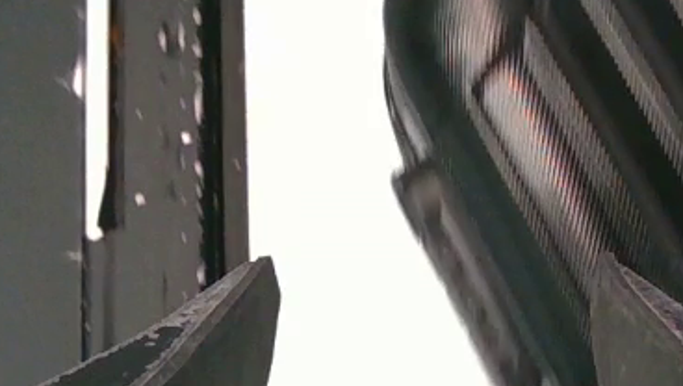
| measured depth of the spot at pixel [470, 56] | 7.7 in. |
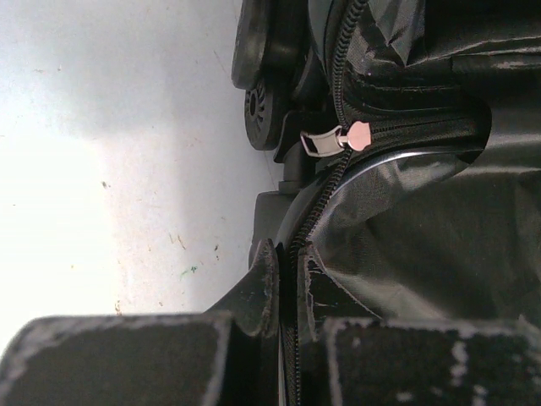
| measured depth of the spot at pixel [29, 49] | 7.7 in. |
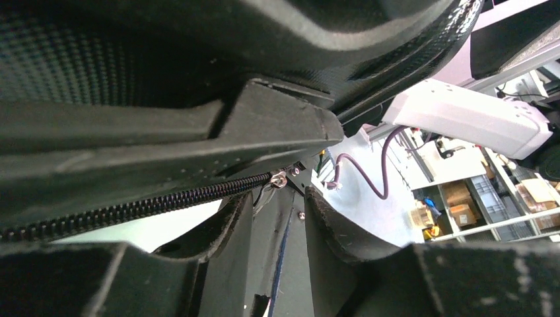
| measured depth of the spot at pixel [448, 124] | 13.6 in. |
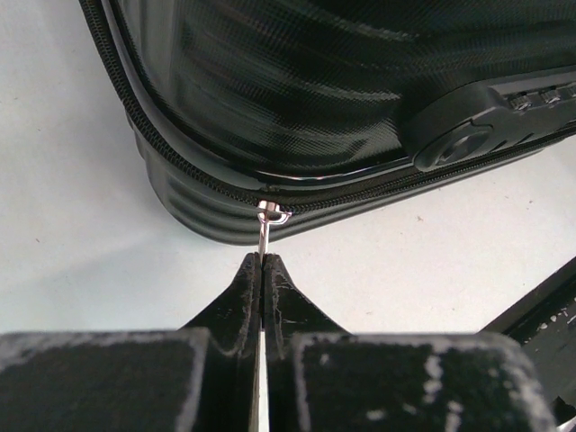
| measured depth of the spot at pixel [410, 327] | 10.2 in. |
